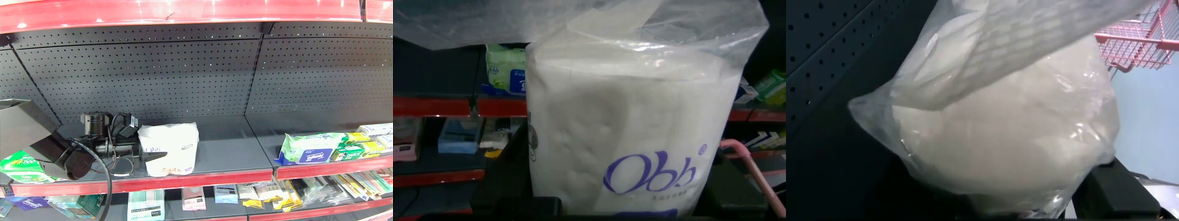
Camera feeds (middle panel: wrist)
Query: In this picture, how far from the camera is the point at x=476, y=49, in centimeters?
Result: 45.3
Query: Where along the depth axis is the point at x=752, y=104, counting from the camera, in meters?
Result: 0.702
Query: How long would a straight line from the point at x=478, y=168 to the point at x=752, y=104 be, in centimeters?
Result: 97.4
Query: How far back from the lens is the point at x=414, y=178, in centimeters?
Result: 62.9
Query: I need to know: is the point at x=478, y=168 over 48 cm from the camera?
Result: Yes
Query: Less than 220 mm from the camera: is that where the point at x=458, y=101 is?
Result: No
